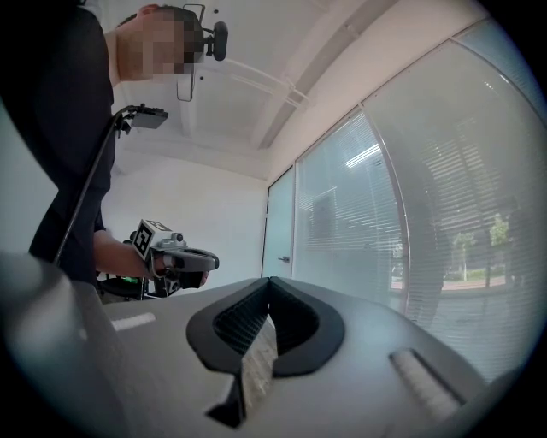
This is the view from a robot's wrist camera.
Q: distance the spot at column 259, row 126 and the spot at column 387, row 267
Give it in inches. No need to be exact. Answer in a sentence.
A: The Euclidean distance from the spot at column 259, row 126 to the spot at column 387, row 267 measures 100 in.
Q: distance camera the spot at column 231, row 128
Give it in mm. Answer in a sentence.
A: Relative to the camera, the spot at column 231, row 128 sits at a depth of 2151 mm.
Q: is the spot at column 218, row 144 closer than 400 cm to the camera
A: yes
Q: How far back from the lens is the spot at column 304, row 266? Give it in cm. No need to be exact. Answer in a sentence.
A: The spot at column 304, row 266 appears at a camera distance of 113 cm.
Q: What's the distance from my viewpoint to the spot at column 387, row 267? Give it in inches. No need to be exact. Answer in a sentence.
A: The spot at column 387, row 267 appears at a camera distance of 21 in.
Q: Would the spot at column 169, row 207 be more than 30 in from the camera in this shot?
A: yes
